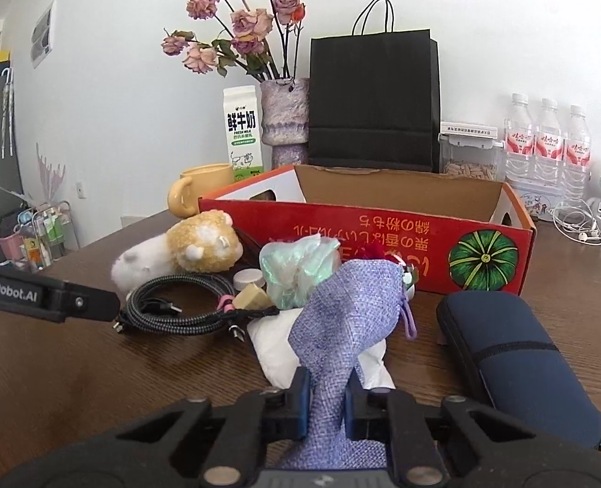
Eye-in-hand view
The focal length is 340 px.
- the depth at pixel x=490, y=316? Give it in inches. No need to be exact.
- Close to 7 inches.
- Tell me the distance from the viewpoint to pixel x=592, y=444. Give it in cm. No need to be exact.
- About 10 centimeters.
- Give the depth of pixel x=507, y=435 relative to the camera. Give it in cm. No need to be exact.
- That's 6 centimeters.
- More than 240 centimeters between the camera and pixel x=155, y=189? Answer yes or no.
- no
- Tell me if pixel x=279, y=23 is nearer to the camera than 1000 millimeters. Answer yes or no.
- yes
